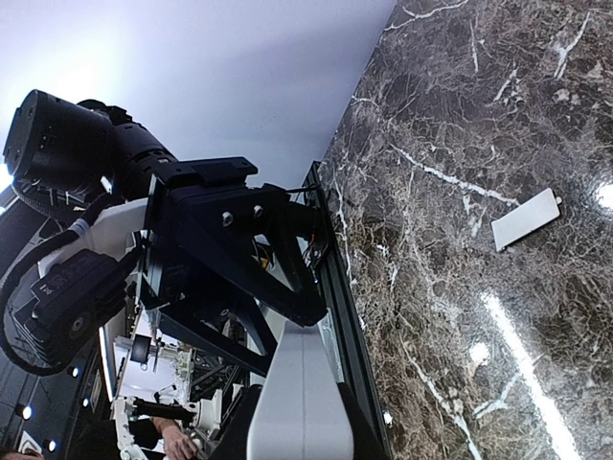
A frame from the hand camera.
<question>i need the depth for the surface at [68, 63]
Report lengths in cm.</question>
<answer>57.2 centimetres</answer>
<question>How much larger is the depth of the surface at [181, 38] than that of the surface at [284, 235]? Report lengths in cm.</question>
<answer>41.0 centimetres</answer>
<question>Say the depth of the surface at [441, 265]. Report lengths in cm.</question>
<answer>28.7 centimetres</answer>
